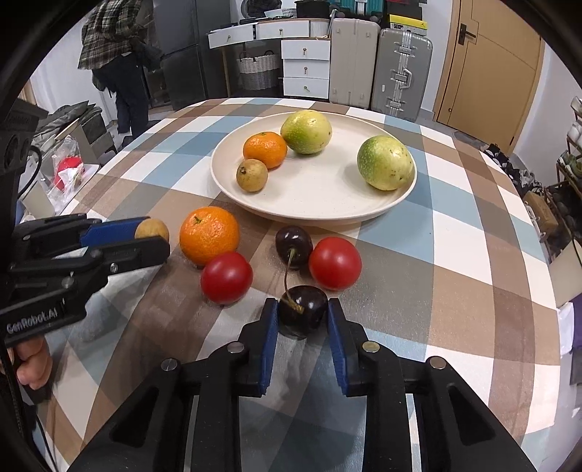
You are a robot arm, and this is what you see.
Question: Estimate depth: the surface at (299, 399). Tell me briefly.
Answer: Somewhere near 4.3 in.

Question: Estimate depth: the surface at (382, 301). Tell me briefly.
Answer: Somewhere near 5.8 in.

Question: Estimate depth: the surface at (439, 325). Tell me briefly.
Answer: Somewhere near 5.3 in.

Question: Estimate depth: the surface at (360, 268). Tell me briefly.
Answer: Somewhere near 5.6 in.

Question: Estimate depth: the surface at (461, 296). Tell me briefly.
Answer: Somewhere near 5.7 in.

